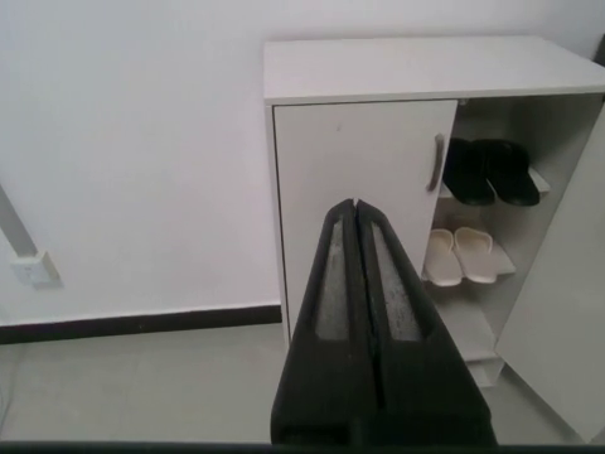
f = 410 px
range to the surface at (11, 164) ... 75.8 cm
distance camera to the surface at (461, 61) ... 55.2 cm
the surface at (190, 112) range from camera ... 72.6 cm
